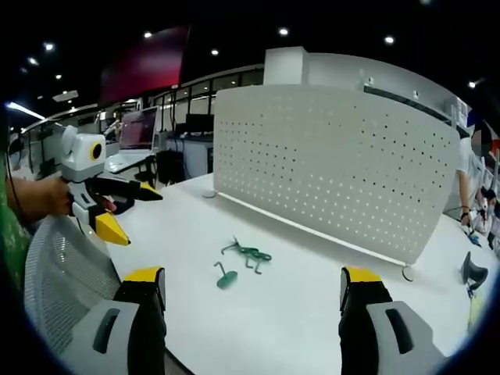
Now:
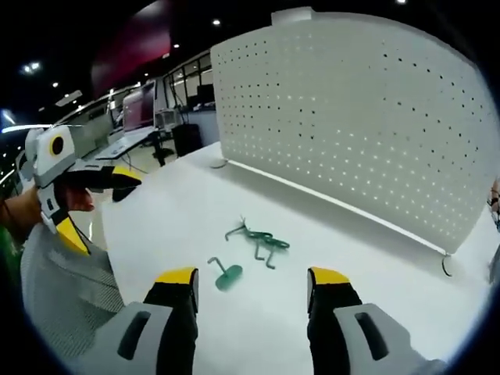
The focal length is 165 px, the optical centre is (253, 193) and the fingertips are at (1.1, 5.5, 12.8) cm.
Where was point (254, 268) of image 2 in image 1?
[245, 273]
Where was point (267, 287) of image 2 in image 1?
[256, 287]
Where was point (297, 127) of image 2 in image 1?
[279, 171]
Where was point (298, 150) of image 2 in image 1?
[278, 188]
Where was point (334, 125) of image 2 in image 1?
[312, 170]
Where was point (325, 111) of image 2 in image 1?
[305, 159]
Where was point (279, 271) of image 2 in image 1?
[264, 276]
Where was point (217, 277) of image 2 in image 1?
[219, 278]
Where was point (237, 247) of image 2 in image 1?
[231, 258]
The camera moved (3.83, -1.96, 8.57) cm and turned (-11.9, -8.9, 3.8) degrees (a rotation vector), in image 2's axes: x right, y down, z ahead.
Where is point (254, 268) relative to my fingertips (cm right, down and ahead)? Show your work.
In image 1: (245, 273)
Lens distortion: too large to triangulate
Depth ≈ 22.2 cm
Right of the camera ≈ 0.2 cm
Down from the camera ≈ 10.8 cm
From the fingertips = (right, down, depth) − fingertips = (0.2, 10.8, 22.2) − (1.1, 5.5, 12.8) = (-0.9, 5.3, 9.4) cm
Would the fingertips close on that exact spot? no
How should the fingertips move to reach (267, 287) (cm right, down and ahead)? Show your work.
In image 1: (256, 287)
Lens distortion: noticeable, but triangulation still works here
With the camera's turn undone = (256, 287) rotated by (11.9, 8.9, -3.8) degrees = (285, 246)
Parallax in y = 246 − 287 = -41 px
Pixels from centre = 246 − 193 = 53 px
Depth = (focal length × move down − pixels from centre × move ahead) ÷ parallax = (165 × (-1.96) − 53 × 8.57) ÷ (-41) = (-323.4 − 454.21) ÷ (-41) = -777.61 ÷ (-41) = 19.0 cm
Right of the camera ≈ 1.9 cm
Down from the camera ≈ 12.2 cm
From the fingertips = (right, down, depth) − fingertips = (1.9, 12.2, 19.0) − (1.1, 5.5, 12.8) = (0.8, 6.7, 6.2) cm
Would the fingertips close on that exact spot? no
